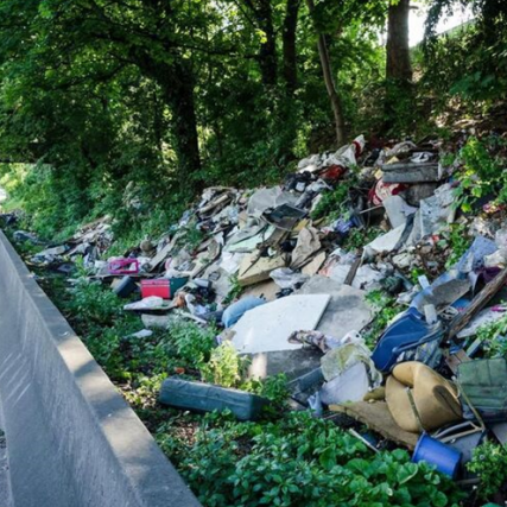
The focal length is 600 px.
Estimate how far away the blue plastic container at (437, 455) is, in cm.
341.8
